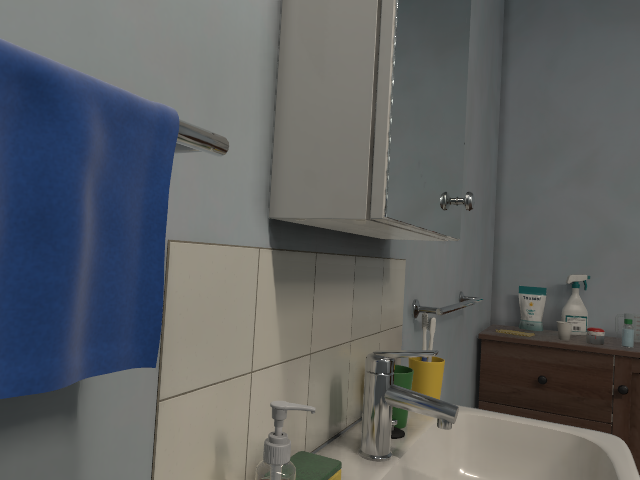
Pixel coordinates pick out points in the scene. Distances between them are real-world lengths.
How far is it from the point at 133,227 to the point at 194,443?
28.0 cm

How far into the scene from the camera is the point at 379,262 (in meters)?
0.968

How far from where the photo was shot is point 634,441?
1787 millimetres

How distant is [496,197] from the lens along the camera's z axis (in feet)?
8.008

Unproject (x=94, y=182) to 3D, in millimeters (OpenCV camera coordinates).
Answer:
(-135, -34, 291)

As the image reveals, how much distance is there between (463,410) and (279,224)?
2.051 ft

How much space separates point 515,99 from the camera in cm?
242.8

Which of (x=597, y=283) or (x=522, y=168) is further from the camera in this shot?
(x=522, y=168)

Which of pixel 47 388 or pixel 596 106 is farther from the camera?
pixel 596 106

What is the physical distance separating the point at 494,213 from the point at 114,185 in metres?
2.338

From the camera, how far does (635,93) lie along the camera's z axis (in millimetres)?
2197

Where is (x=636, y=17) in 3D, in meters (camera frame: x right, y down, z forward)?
(1.438, -1.011, 2.213)

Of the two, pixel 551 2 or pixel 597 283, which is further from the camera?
pixel 551 2

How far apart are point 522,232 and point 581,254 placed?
0.899ft

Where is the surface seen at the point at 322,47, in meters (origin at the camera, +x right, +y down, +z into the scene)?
(0.003, -0.232, 0.586)

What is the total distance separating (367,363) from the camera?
0.738 m

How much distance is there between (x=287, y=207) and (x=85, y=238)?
0.329m

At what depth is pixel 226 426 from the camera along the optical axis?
545mm

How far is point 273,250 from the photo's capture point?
61.9cm

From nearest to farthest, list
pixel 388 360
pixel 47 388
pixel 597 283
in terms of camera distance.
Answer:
pixel 47 388
pixel 388 360
pixel 597 283

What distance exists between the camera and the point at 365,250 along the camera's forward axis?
904 millimetres

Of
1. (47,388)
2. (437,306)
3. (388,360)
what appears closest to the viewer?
(47,388)

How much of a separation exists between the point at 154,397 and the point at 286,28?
455 mm
